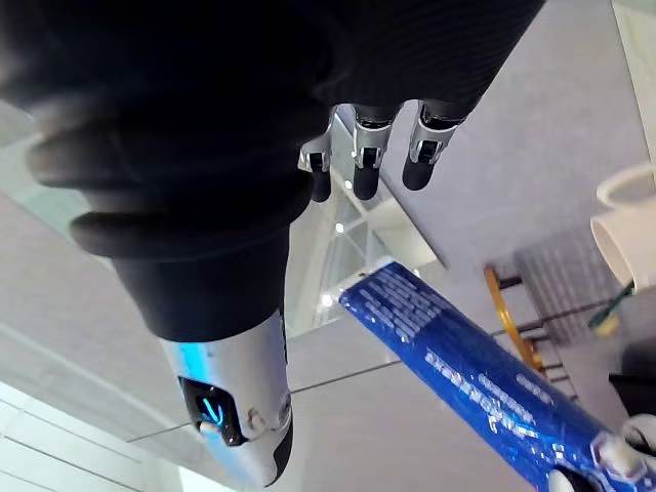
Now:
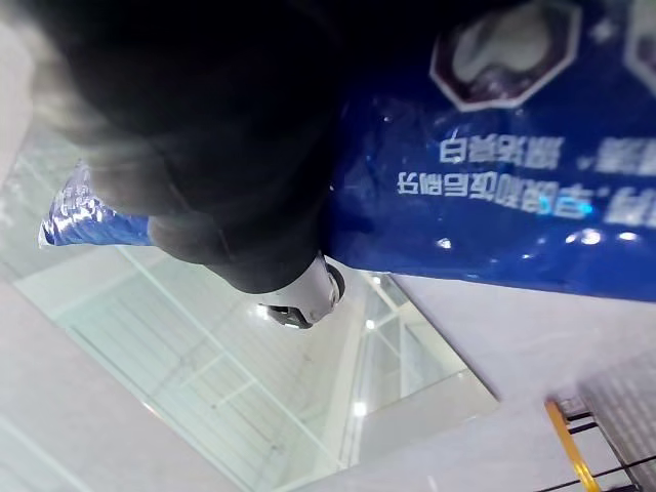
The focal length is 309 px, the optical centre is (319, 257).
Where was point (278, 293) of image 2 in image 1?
moved
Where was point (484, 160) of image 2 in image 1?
out of view
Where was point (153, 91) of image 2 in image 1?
on the gripper
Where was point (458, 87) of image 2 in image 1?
out of view
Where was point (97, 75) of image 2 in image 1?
on the gripper
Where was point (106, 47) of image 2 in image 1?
on the gripper
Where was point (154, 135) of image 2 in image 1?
on the gripper
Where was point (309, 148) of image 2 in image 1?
out of view
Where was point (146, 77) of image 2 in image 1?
on the gripper
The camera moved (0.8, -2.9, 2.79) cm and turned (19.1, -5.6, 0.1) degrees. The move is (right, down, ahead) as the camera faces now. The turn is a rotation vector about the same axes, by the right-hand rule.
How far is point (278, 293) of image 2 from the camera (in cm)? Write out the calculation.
Match in image 1: it moved, so can't triangulate
Depth ~ 8.0 cm
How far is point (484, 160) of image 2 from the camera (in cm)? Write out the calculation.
Match in image 1: out of view, so can't triangulate
Depth ~ 5.6 cm
